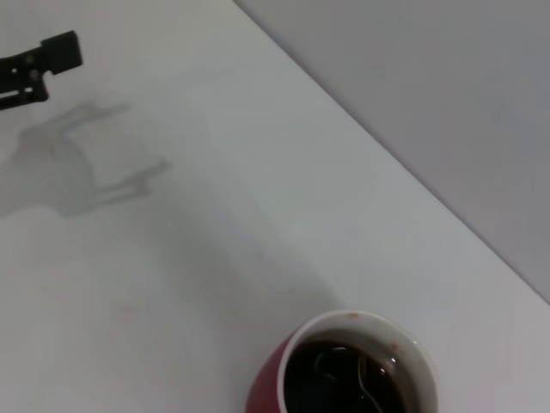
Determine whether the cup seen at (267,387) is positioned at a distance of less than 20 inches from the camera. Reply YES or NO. YES.
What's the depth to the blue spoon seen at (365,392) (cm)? Approx. 28.9 centimeters.
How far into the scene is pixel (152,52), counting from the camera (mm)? Approx. 475 millimeters.
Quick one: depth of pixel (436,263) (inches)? Approx. 15.6 inches.
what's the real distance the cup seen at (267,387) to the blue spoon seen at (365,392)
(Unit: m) Approx. 0.065 meters.
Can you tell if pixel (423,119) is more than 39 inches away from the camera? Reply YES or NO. NO.
